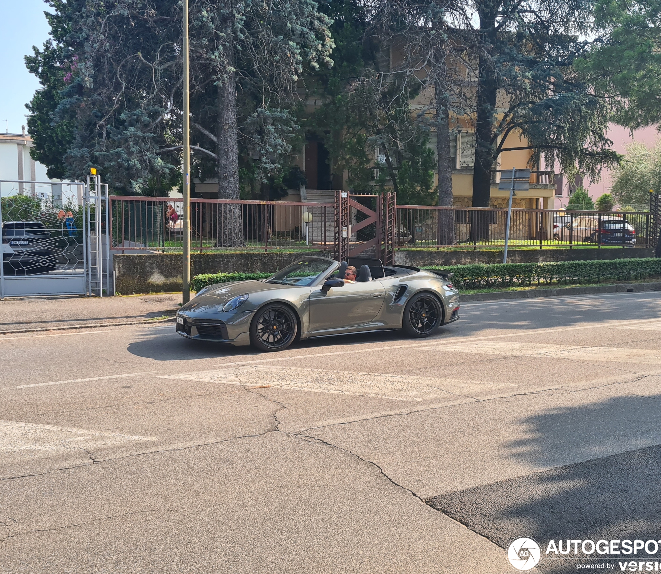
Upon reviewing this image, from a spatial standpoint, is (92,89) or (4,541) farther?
(92,89)

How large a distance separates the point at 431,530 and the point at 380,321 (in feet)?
19.6

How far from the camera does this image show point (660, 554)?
11.0 ft

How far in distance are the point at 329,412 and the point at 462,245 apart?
15272 mm

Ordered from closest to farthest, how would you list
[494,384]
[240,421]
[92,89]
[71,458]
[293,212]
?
[71,458], [240,421], [494,384], [293,212], [92,89]

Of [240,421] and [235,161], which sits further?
[235,161]

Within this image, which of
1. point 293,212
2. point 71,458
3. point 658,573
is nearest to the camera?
point 658,573

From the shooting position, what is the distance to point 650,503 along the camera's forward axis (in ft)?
12.9

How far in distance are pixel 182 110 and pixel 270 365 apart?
59.2 ft

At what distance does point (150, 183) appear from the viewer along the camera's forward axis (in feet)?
80.2

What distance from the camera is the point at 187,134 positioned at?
1305 cm

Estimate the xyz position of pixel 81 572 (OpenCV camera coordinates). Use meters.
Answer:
(-1.24, 1.42, 3.07)

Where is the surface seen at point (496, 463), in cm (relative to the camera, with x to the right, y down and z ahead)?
(123, 130, 457)

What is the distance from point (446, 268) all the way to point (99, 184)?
8.88 metres

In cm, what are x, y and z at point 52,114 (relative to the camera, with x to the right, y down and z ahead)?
(-1034, -642, 2304)

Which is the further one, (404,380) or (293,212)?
(293,212)

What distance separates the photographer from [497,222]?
21057 millimetres

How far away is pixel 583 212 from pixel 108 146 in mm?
17165

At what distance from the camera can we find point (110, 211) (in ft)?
48.0

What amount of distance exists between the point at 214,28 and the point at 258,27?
212cm

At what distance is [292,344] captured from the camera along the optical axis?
30.2ft

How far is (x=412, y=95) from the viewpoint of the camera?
26394 millimetres

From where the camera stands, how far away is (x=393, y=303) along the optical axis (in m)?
9.53
